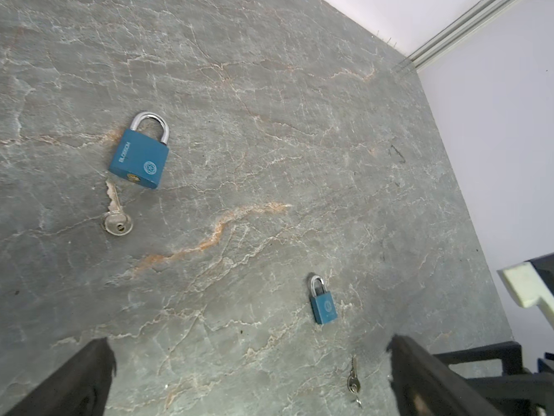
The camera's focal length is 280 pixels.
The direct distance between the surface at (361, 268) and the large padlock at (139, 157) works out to 27.8 cm.
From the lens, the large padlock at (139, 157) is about 20.7 cm away.
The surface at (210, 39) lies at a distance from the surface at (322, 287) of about 29.1 cm.
